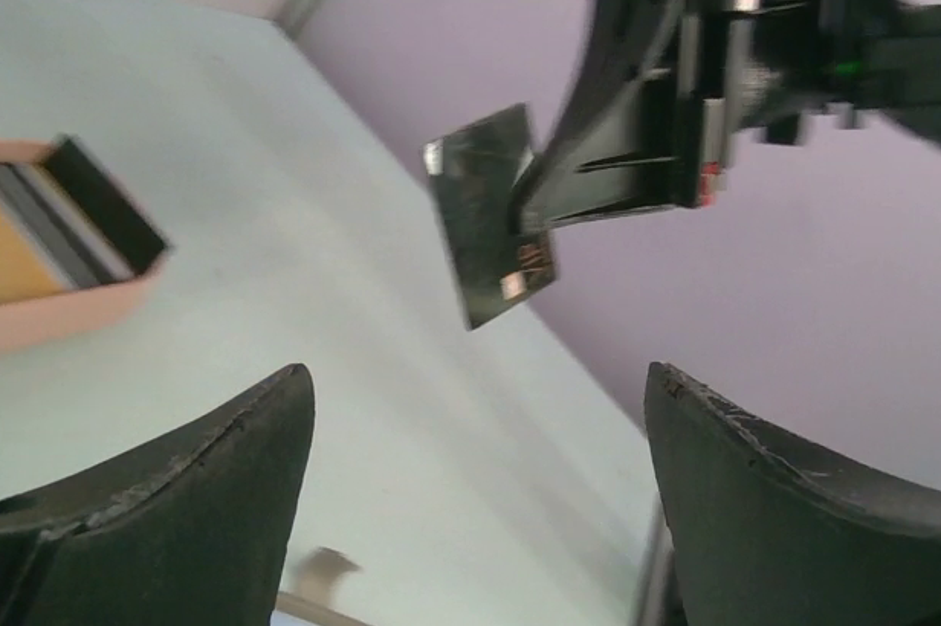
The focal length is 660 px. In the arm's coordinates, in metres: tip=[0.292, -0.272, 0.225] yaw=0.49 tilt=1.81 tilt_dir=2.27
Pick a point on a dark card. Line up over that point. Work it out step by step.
Dark card: at (478, 159)
Where the gripper would land: below the picture
Error right in the picture: about -0.003 m
Error up in the picture: about 0.131 m
Picture right, in the arm's axes = (cos(yaw), sin(yaw)) = (cos(0.49), sin(0.49)) = (0.882, 0.471)
Picture up, in the arm's axes = (-sin(yaw), cos(yaw)) = (-0.471, 0.882)
Move = error right * picture right + error up * picture up = -0.003 * (0.882, 0.471) + 0.131 * (-0.471, 0.882) = (-0.064, 0.114) m
Target = tip + move = (0.292, -0.272) + (-0.064, 0.114) = (0.228, -0.158) m
Length of the move = sqrt((-0.064)^2 + 0.114^2) = 0.131 m
Lined up to begin with (within 0.02 m)? 0.131 >= 0.02, so no
